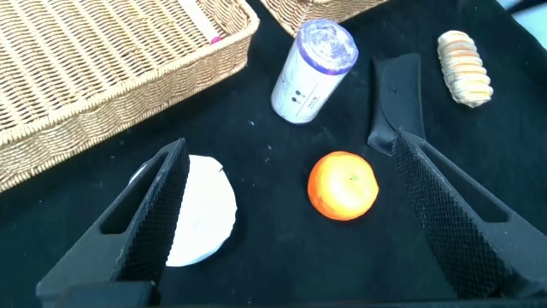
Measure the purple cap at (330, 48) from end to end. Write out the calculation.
Physical size ~ 6.2 cm
Endpoints: (301, 28), (353, 65)
Size in the image = sqrt((353 - 301)**2 + (65 - 28)**2) = 64 px
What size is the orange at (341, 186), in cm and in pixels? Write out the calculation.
Physical size ~ 7.5 cm
Endpoints: (318, 210), (367, 161)
Size in the image = sqrt((367 - 318)**2 + (210 - 161)**2) = 69 px
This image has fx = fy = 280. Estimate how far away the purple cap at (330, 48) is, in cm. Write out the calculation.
Depth = focal length * physical size / size in the image = 280 * 6.2 / 64 = 27.1 cm
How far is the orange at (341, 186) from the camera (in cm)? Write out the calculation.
Depth = focal length * physical size / size in the image = 280 * 7.5 / 69 = 30.4 cm
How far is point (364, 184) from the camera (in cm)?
28.6
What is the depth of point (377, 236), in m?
0.319
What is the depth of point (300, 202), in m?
0.313
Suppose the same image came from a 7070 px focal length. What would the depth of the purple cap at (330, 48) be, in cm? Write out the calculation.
Depth = focal length * physical size / size in the image = 7070 * 6.2 / 64 = 684.9 cm
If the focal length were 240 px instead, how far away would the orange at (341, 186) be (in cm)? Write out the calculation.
Depth = focal length * physical size / size in the image = 240 * 7.5 / 69 = 26.1 cm
